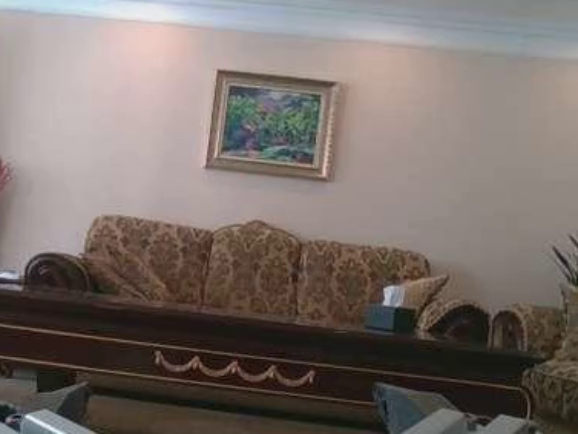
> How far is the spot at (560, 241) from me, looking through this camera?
Around 3.964 metres.
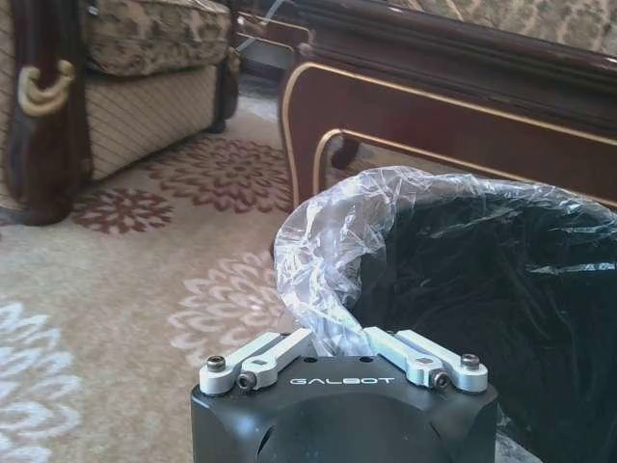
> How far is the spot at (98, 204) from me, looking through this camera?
Around 0.874 metres.
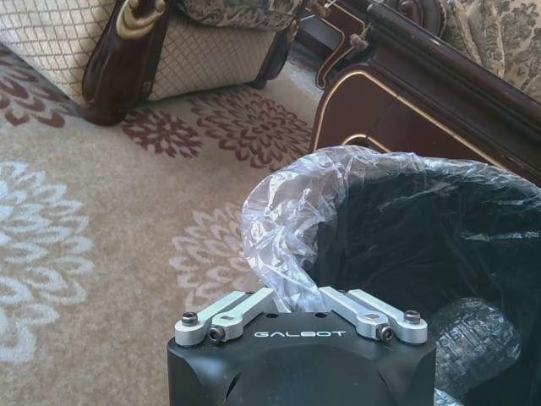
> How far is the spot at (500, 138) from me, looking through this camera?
Around 0.554 metres.
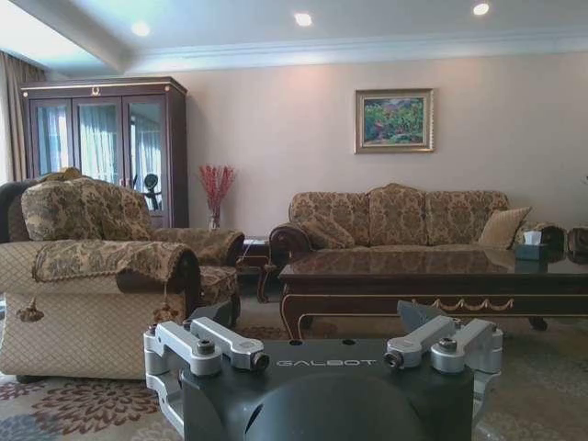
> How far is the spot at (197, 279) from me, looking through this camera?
Around 1.695 metres.
